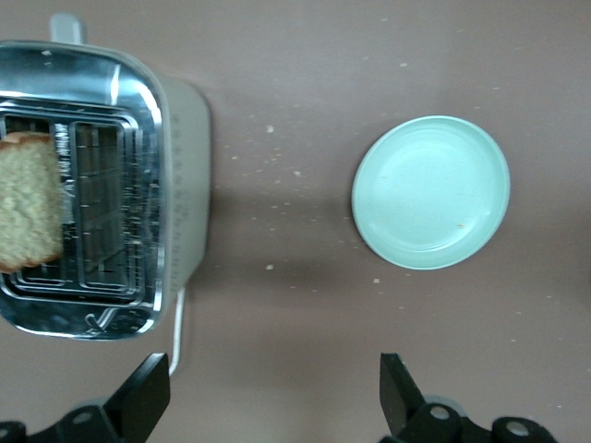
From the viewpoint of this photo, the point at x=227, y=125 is 44.5 cm away.
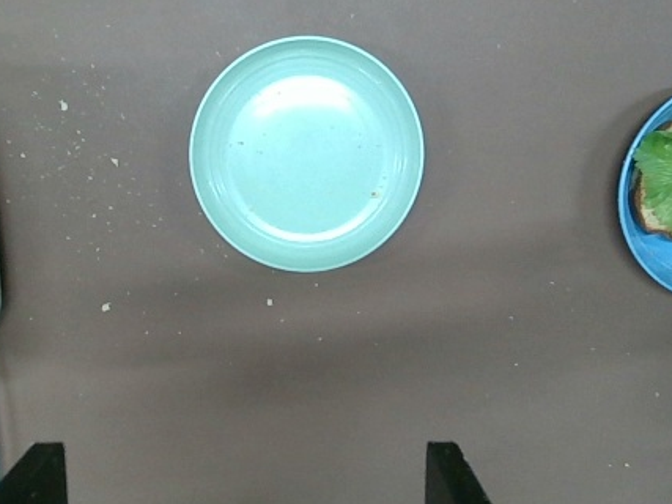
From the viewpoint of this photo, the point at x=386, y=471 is 59.5 cm away.
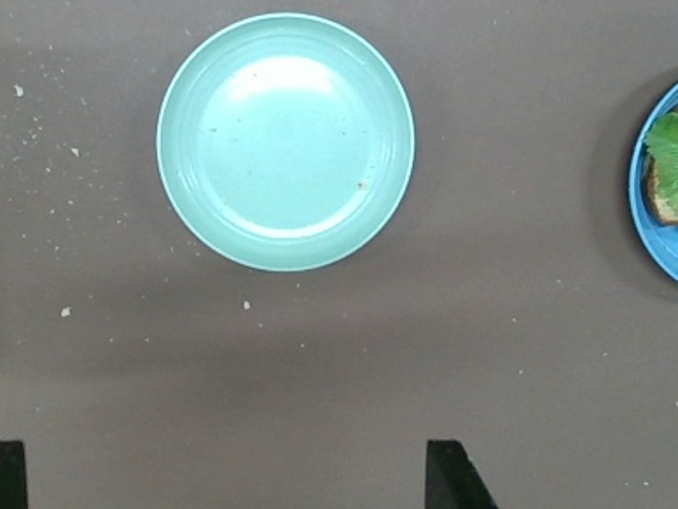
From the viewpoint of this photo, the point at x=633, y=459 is 61.4 cm away.
